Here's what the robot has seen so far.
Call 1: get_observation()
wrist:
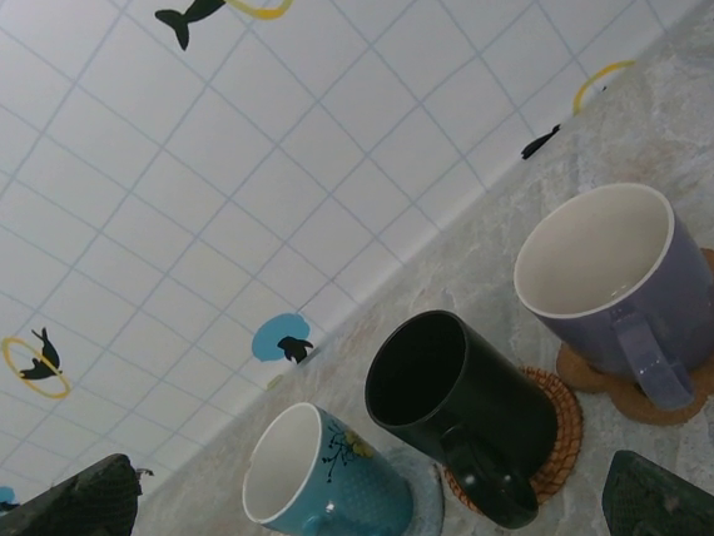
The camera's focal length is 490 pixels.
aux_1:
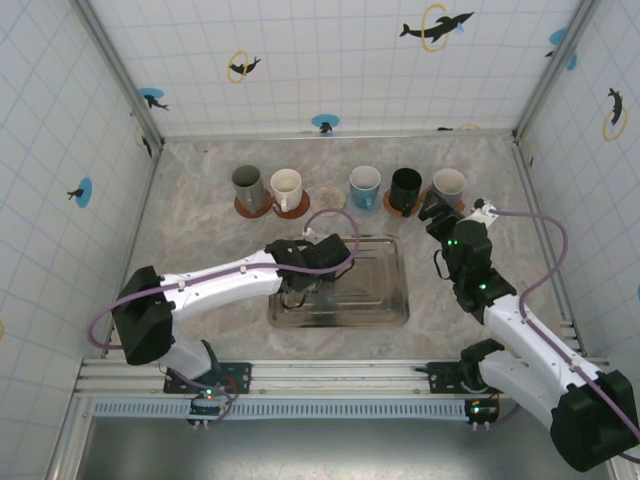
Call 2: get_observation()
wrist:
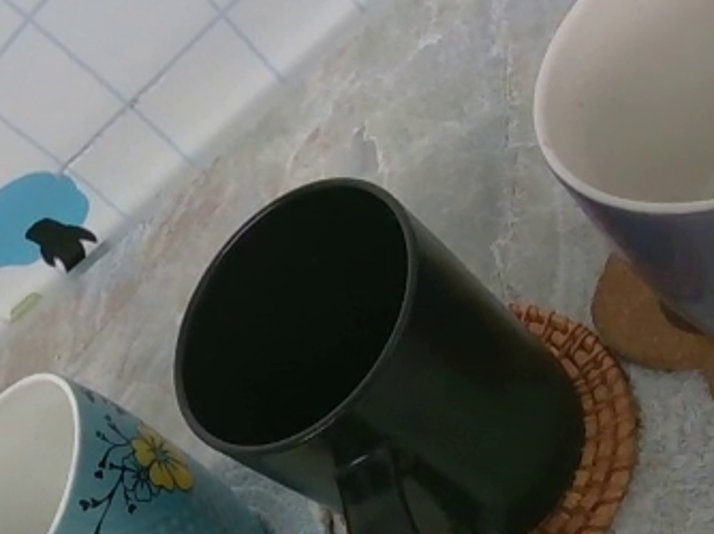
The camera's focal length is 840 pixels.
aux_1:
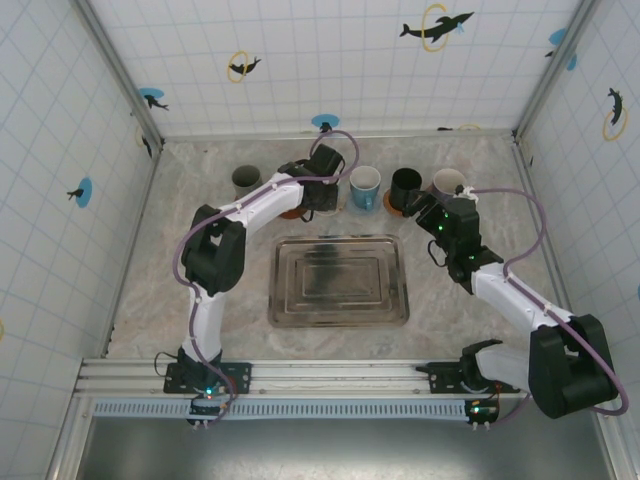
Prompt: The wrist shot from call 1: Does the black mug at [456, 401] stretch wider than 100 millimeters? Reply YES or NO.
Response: NO

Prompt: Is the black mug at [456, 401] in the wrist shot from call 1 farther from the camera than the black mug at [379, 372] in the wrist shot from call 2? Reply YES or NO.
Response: YES

